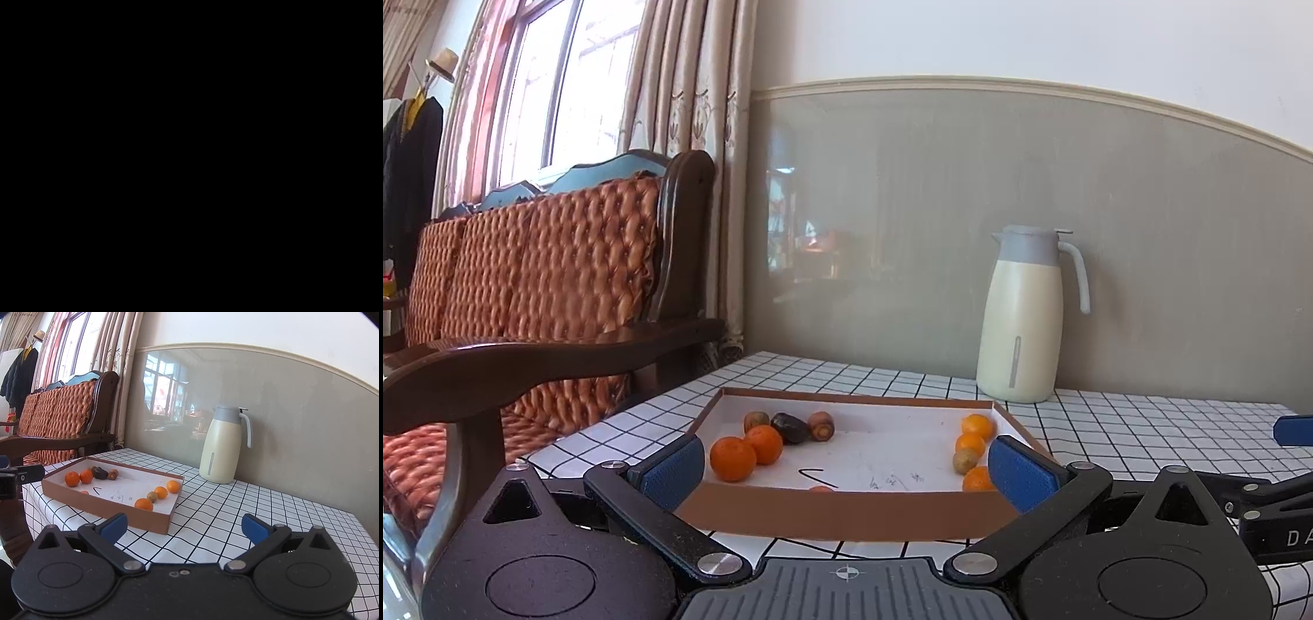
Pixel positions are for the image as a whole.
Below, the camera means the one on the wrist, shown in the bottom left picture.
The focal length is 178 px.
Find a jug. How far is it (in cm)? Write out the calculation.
Pixel: (223, 447)
Edge pixels: (218, 483), (237, 407)
Apparent span = √((237 - 218)² + (483 - 407)²) = 78 px
Real span ≈ 27.1 cm
Distance = focal length × real span / apparent span = 178 × 27.1 / 78 = 61.8 cm
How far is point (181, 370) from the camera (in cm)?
72.6
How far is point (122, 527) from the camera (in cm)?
11.2
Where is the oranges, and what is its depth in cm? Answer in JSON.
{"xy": [71, 479], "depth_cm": 39.7}
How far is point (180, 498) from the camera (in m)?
0.476
